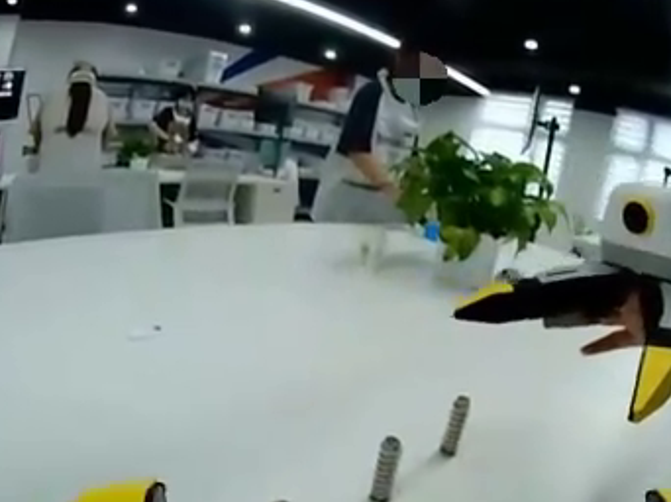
(1) Tell me how far into the scene point x=171, y=455 sits, measured from the camera.
[A] 0.8 metres [B] 0.5 metres [C] 0.3 metres
Solution: C
(2) how far apart point x=360, y=67 and point x=120, y=91
[A] 0.9 metres [B] 1.8 metres [C] 7.0 metres [D] 3.6 metres
Solution: D
(3) Camera-to-point x=120, y=91 range?
[A] 4.7 metres [B] 2.5 metres
Solution: A
(4) Compute the depth of point x=97, y=183 in camera coordinates.
[A] 1.0 metres [B] 0.6 metres
Solution: A
(5) Range to point x=360, y=67?
[A] 2.9 metres [B] 6.1 metres
Solution: B
(6) How far away from the viewer does point x=210, y=136 sit?
[A] 1.3 metres [B] 5.3 metres [C] 2.6 metres [D] 0.6 metres
Solution: B
(7) Estimate the distance from the camera to point x=389, y=142.
[A] 0.8 metres [B] 0.4 metres [C] 1.6 metres [D] 3.2 metres
Solution: C
(8) Estimate the distance from the camera to point x=481, y=383.
[A] 0.5 metres [B] 0.3 metres [C] 0.2 metres [D] 0.1 metres
Solution: A
